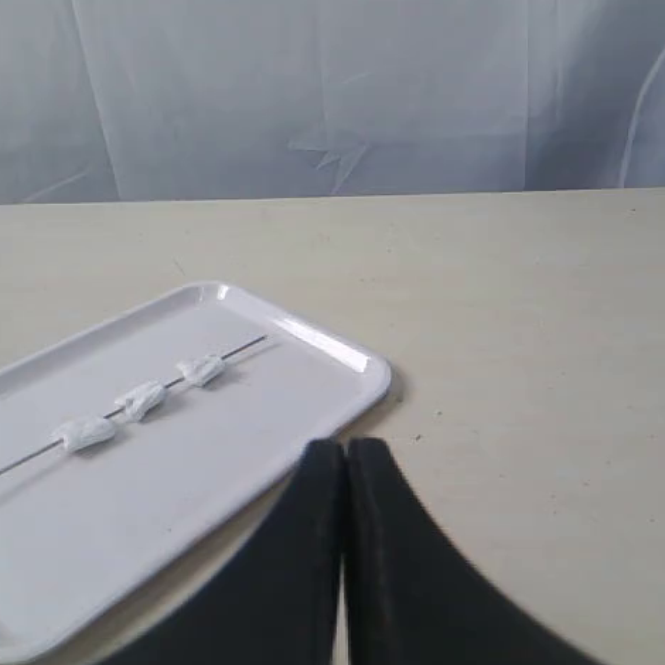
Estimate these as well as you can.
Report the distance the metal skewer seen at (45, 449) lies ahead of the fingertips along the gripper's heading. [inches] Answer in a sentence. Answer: The forward offset of the metal skewer seen at (45, 449) from the gripper's fingertips along the approach axis is 9.3 in.
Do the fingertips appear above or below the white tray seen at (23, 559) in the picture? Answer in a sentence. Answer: In the picture, the fingertips are above the white tray seen at (23, 559).
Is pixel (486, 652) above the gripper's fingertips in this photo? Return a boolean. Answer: False.
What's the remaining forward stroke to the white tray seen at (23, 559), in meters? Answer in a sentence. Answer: The axial distance from the jaws to the white tray seen at (23, 559) is 0.164 m.
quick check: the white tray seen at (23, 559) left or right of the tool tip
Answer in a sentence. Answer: The white tray seen at (23, 559) is positioned to the gripper's left.
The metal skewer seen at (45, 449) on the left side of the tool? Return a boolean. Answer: True
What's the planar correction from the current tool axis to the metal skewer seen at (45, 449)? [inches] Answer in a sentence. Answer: The alignment correction needed for the metal skewer seen at (45, 449) in the gripper's own frame is 6.5 in left and 5.5 in down.
